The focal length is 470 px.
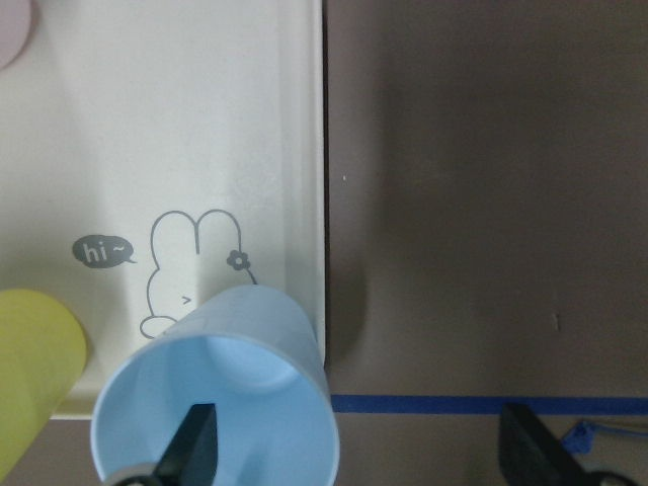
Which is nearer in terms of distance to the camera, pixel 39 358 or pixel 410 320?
pixel 39 358

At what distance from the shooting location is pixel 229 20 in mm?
197

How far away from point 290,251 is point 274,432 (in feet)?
0.257

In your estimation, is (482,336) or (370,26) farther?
(482,336)

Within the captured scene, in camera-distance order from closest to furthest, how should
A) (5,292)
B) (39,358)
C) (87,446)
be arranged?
(39,358) < (5,292) < (87,446)

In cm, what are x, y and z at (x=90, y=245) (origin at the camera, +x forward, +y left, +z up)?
(21.8, 11.0, 0.0)

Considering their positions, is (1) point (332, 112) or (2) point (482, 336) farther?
(2) point (482, 336)

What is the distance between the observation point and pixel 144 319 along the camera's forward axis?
0.226m

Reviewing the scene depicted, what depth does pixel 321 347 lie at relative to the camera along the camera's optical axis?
0.220 m

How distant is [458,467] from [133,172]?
217 millimetres

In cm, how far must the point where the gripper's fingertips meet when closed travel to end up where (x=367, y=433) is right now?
8.9

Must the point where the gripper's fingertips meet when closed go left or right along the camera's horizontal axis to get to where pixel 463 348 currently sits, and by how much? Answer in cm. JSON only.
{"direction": "right", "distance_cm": 5.4}

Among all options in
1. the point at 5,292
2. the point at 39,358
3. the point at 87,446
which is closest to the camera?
the point at 39,358

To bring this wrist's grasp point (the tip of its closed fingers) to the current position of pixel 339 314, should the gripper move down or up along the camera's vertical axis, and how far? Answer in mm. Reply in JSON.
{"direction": "up", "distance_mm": 24}

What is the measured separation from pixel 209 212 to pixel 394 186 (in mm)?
85

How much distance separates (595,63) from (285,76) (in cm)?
13.5

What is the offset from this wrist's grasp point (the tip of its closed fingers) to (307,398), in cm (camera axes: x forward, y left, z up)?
(4.3, 2.1, -0.9)

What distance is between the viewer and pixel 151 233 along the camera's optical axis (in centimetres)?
21.7

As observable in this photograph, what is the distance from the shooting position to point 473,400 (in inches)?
9.27

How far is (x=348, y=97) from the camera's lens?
206 millimetres

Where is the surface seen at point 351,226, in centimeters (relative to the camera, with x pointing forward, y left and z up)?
(21.8, -1.2, 0.9)

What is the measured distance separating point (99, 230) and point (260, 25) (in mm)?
117

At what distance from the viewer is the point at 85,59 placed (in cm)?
20.1

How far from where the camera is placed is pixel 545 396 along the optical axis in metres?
0.235

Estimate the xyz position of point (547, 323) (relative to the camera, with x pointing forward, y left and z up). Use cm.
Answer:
(22.7, -10.7, -3.8)

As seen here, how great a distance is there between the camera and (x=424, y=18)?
0.199m

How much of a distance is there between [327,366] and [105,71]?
0.551 feet
